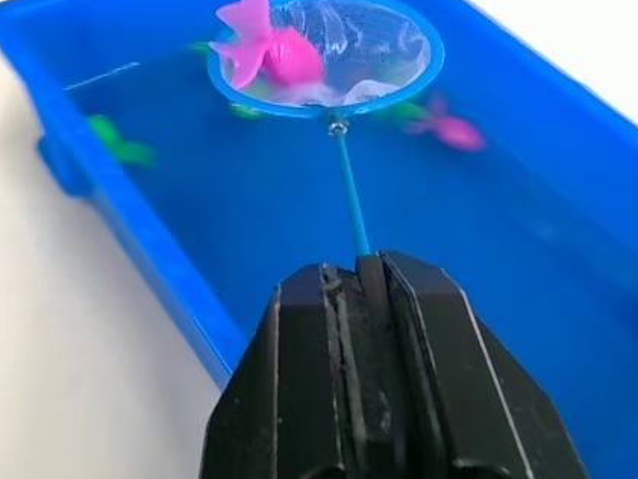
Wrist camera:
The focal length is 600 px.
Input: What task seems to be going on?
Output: Scooping toy fish with a net
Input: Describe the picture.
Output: A black gripper holds a small blue net with a pink toy fish in it over a blue tub containing more pink and green toys.
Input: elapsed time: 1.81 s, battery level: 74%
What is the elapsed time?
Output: 1.81 s
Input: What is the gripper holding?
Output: The gripper is holding the thin blue handle of a small net.
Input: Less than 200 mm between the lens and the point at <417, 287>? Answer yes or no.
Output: Yes.
